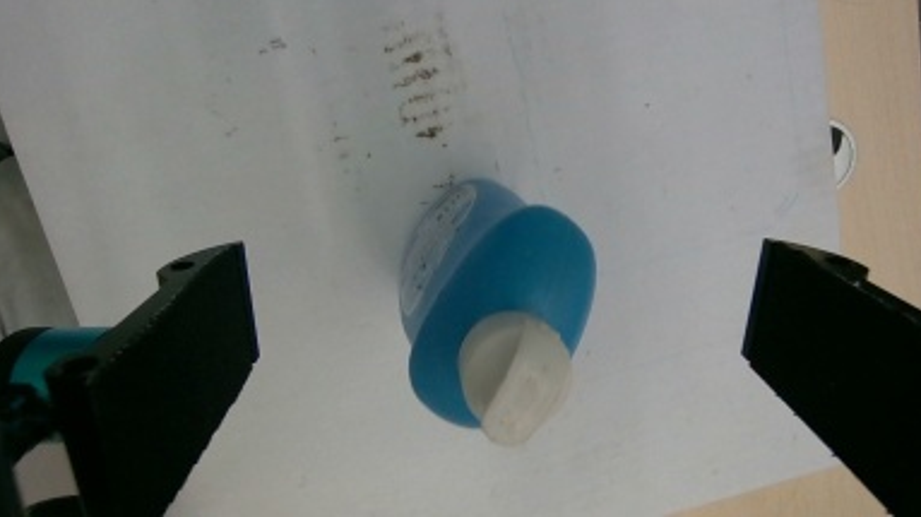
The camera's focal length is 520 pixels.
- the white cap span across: 32 mm
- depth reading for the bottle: 169 mm
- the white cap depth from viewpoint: 145 mm
